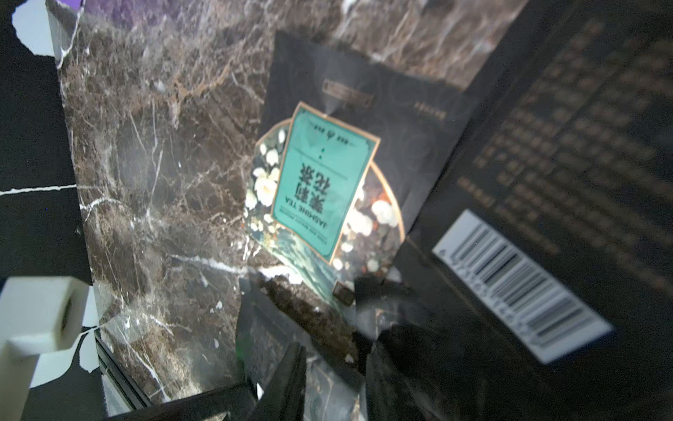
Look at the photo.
Query: move needed by the fingertips to reach the jasmine sachet located at (324, 182), gripper frame
a) left by 0 centimeters, down by 6 centimeters, forward by 2 centimeters
b) left by 0 centimeters, up by 6 centimeters, forward by 2 centimeters
Result: b
